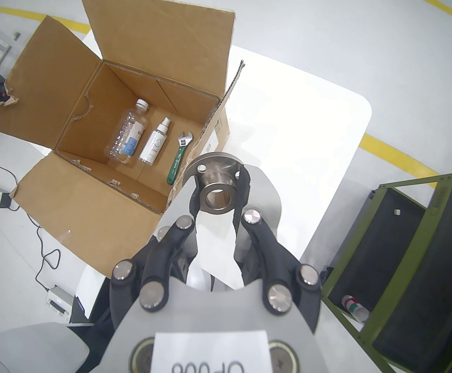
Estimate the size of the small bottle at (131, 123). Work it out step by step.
Actual span ~ 17.8 cm
Opposite edges: (115, 159), (143, 100)
Apparent span = sqrt((143 - 115)**2 + (159 - 100)**2) = 65 px
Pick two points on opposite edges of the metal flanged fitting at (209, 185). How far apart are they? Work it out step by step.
Actual span ~ 4.6 cm
Opposite edges: (205, 211), (216, 152)
Apparent span = sqrt((216 - 205)**2 + (211 - 152)**2) = 60 px
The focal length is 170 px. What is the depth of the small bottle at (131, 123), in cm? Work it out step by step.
Distance = focal length * actual span / apparent span = 170 * 17.8 / 65 = 46.6 cm
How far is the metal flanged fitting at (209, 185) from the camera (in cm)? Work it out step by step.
Distance = focal length * actual span / apparent span = 170 * 4.6 / 60 = 13.0 cm
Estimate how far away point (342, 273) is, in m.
0.796
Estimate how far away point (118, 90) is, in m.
0.421
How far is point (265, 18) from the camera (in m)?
1.156
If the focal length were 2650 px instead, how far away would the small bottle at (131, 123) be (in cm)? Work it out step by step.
Distance = focal length * actual span / apparent span = 2650 * 17.8 / 65 = 725.7 cm
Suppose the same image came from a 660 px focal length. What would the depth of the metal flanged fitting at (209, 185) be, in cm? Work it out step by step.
Distance = focal length * actual span / apparent span = 660 * 4.6 / 60 = 50.6 cm
